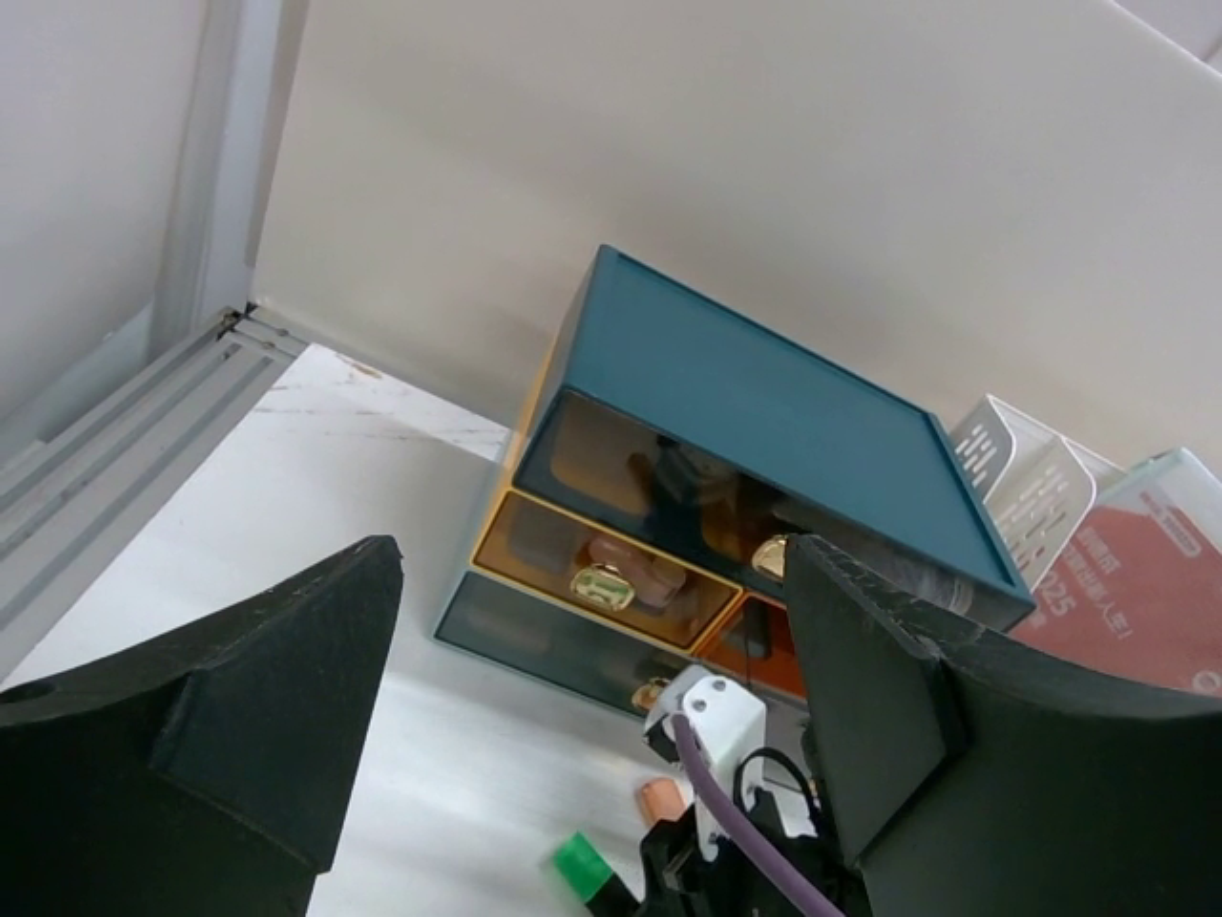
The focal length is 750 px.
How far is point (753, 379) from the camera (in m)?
0.52
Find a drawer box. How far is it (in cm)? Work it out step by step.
Pixel: (587, 568)
Endpoints: (490, 526), (711, 621)
Span in the image = √((711 − 490)² + (621 − 526)²) = 241 px
Physical span ≈ 15.7 cm
Distance = focal length × physical span / span in the image = 750 × 15.7 / 241 = 48.9 cm
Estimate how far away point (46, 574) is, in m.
0.44
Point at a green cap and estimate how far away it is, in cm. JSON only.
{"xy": [579, 860], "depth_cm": 43.9}
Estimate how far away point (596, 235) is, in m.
0.68
